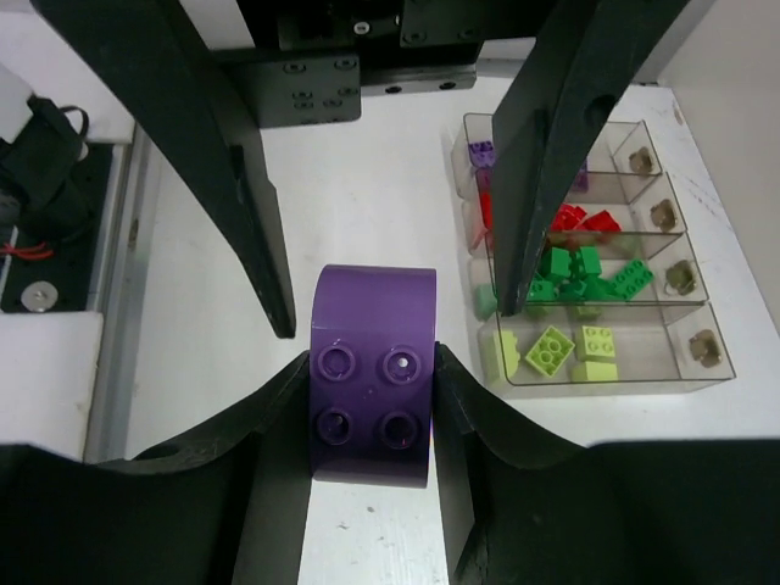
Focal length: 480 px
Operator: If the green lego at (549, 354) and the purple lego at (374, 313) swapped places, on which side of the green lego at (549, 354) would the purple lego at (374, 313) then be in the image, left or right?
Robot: right
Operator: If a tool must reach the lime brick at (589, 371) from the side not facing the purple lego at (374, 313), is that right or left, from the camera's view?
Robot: right
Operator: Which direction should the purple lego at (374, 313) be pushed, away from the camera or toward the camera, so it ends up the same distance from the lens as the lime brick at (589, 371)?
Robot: away from the camera
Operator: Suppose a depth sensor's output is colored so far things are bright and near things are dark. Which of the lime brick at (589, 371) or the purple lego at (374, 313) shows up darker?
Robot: the purple lego
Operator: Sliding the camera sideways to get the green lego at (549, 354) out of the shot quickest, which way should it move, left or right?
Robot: left
